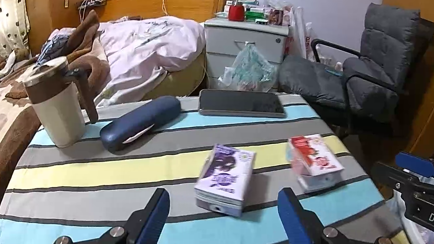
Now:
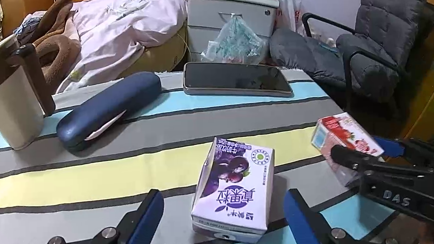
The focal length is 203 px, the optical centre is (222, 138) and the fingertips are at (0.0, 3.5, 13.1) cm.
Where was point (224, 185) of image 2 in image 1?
[218, 172]
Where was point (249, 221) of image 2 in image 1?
[231, 194]
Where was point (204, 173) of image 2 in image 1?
[206, 165]
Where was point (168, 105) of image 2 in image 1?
[186, 122]
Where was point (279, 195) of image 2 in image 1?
[260, 187]
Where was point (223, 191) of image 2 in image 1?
[216, 176]
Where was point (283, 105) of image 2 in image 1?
[275, 124]
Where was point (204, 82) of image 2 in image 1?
[215, 105]
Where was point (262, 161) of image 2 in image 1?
[246, 160]
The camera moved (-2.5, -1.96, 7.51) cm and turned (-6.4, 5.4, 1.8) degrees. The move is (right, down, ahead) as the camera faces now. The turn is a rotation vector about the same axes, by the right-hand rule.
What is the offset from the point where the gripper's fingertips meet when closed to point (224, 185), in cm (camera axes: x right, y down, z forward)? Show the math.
Same point in image 1: (218, 172)
Lens distortion: small
With the camera's turn undone = (218, 172) rotated by (6.4, -5.4, -1.8) degrees = (200, 150)
Disparity in y = 150 - 185 = -35 px
Pixels from centre = 150 - 138 = 12 px
Depth = (focal length · move down - pixels from centre · move ahead) / disparity = (203 · (-1.96) - 12 · 7.51) / (-35) = (-397.88 - 90.12) / (-35) = -488 / (-35) = 13.9 cm
Right of the camera = (x - centre x) · depth / focal length = (224 - 222) · 13.9 / 203 = 0.1 cm
Down from the camera = (y - centre y) · depth / focal length = (185 - 138) · 13.9 / 203 = 3.2 cm
Offset = (right, down, depth) - fingertips = (0.1, 3.2, 13.9) - (0.0, 3.5, 13.1) = (0.1, -0.3, 0.8) cm
Between the fingers? maybe
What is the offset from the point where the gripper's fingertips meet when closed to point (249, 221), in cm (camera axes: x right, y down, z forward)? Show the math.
Same point in image 1: (231, 194)
Lens distortion: small
With the camera's turn undone = (231, 194) rotated by (6.4, -5.4, -1.8) degrees = (213, 170)
Disparity in y = 170 - 221 = -51 px
Pixels from centre = 170 - 138 = 32 px
Depth = (focal length · move down - pixels from centre · move ahead) / disparity = (203 · (-1.96) - 32 · 7.51) / (-51) = (-397.88 - 240.32) / (-51) = -638.2 / (-51) = 12.5 cm
Right of the camera ≈ 1.8 cm
Down from the camera ≈ 5.4 cm
Offset = (right, down, depth) - fingertips = (1.8, 5.4, 12.5) - (0.0, 3.5, 13.1) = (1.8, 1.9, -0.6) cm
Between the fingers? maybe
